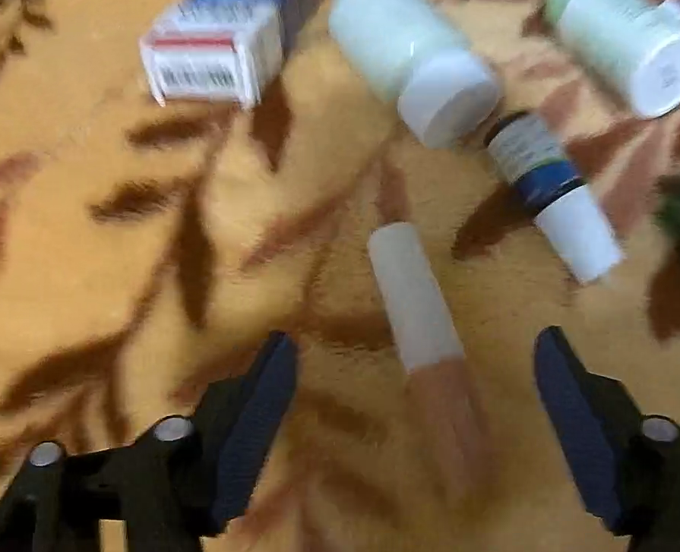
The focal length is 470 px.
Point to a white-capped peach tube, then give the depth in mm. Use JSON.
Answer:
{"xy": [427, 330], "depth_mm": 129}

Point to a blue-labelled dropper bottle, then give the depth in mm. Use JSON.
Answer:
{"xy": [556, 186], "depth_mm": 138}

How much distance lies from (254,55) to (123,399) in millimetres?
130

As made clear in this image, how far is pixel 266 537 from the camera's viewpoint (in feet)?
0.37

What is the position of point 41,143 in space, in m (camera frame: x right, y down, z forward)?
(-0.144, -0.056, 0.182)

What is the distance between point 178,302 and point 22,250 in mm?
79

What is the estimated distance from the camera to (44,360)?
0.14 meters

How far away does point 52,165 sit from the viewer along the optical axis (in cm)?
17.5

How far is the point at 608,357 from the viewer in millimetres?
131

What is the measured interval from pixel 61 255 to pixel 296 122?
0.11 metres

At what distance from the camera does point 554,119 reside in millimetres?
169

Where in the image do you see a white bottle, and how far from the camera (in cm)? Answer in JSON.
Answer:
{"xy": [406, 55], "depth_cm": 14.8}

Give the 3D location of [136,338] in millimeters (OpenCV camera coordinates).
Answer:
(-67, 21, 143)

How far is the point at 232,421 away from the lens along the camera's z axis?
86mm

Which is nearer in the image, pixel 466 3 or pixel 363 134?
pixel 363 134

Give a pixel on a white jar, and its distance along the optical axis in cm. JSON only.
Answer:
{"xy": [628, 42], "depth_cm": 14.5}

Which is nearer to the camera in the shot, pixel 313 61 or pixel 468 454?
pixel 468 454

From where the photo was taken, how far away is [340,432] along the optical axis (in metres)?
0.13

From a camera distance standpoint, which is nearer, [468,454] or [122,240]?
[468,454]

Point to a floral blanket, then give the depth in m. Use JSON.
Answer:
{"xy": [34, 186], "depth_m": 0.170}

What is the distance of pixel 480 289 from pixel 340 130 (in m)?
0.08

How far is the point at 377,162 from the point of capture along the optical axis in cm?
16.5

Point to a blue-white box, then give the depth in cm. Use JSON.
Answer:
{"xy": [239, 23], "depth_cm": 16.1}
